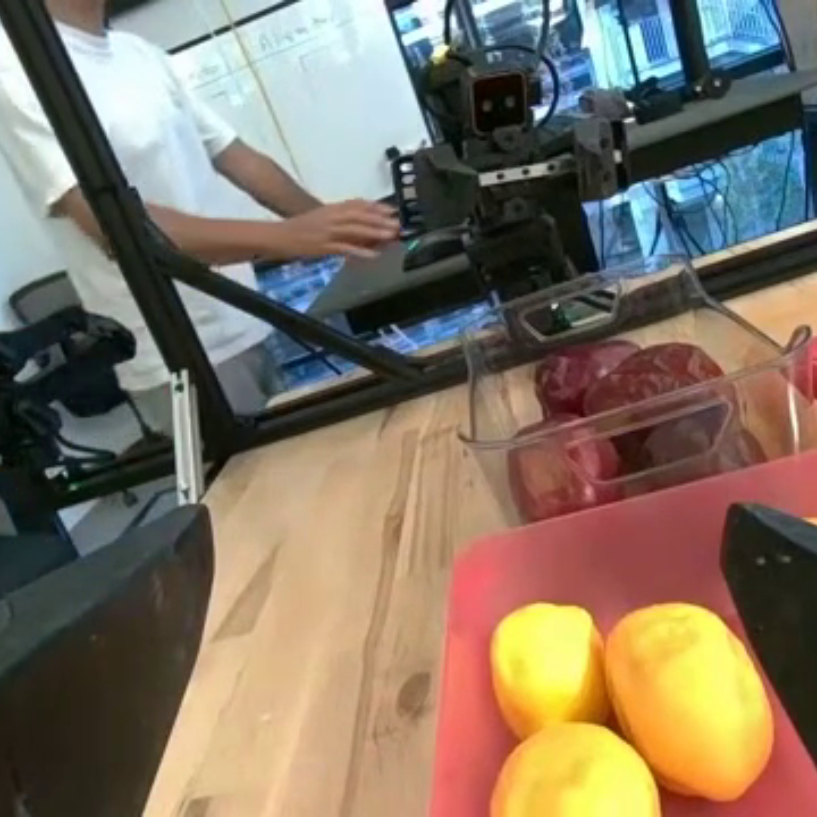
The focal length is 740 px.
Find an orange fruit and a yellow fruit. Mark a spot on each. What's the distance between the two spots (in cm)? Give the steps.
Orange fruit: at (548, 670), depth ~ 28.8 cm
Yellow fruit: at (573, 772), depth ~ 22.8 cm
Gap across the image ~ 1.1 cm
Depth gap = 28.8 - 22.8 = 6.0 cm
Straight-line distance = sqrt(gap across the image**2 + depth gap**2) = sqrt(1.1**2 + 6.0**2) = 6.1 cm
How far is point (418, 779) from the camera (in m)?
0.316
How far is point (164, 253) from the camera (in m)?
0.741
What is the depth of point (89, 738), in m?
0.073
